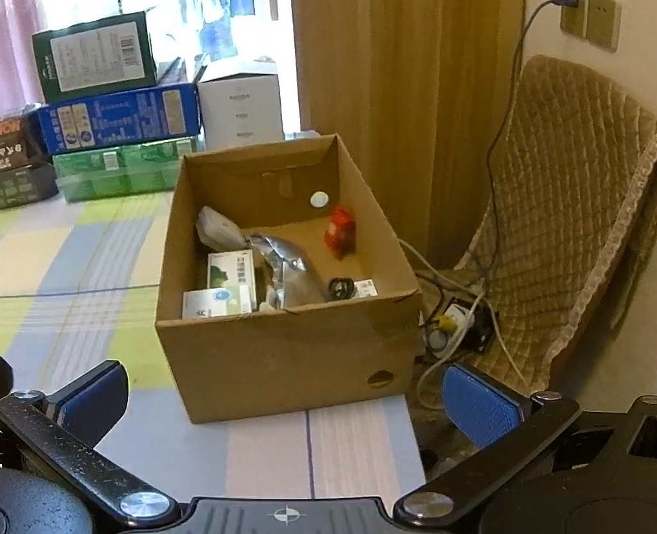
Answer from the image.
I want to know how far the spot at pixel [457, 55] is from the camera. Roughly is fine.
36 inches
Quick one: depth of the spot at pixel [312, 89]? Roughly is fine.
36 inches
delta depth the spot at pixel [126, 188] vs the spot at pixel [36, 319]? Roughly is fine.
9 inches
